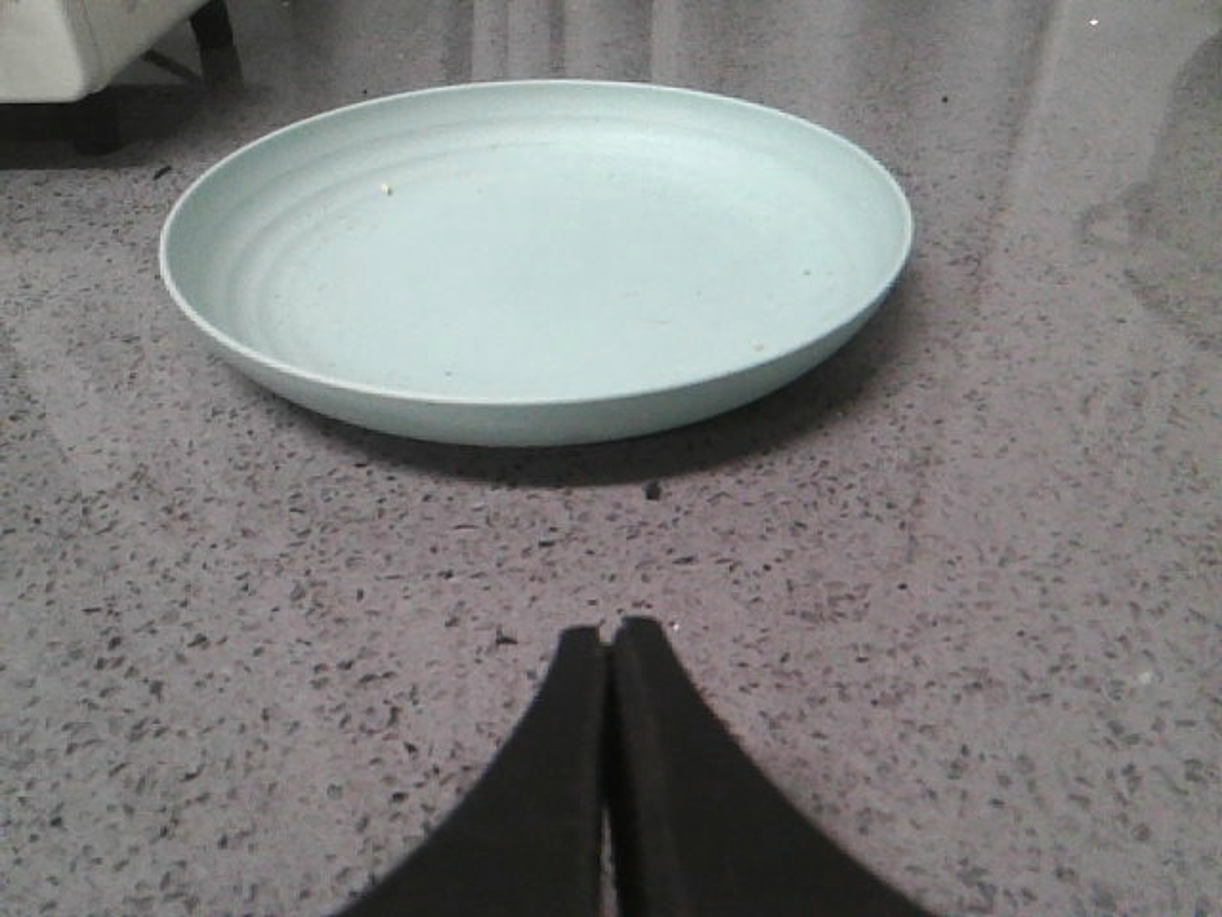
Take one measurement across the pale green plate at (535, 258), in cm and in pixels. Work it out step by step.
Real span ≈ 18.1 cm
Opposite edges: (161, 263), (905, 263)
Span in pixels = 905 - 161 = 744 px
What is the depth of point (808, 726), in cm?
15.7
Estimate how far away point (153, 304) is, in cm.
26.7
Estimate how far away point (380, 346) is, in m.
0.24
